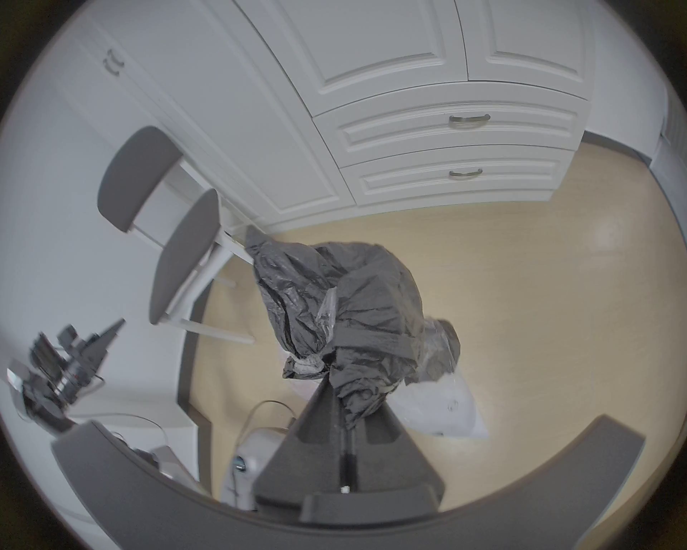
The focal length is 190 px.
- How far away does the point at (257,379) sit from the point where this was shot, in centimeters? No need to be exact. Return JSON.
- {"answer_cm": 67}
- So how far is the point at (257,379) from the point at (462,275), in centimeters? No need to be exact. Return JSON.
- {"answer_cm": 86}
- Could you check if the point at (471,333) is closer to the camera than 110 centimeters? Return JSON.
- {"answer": true}
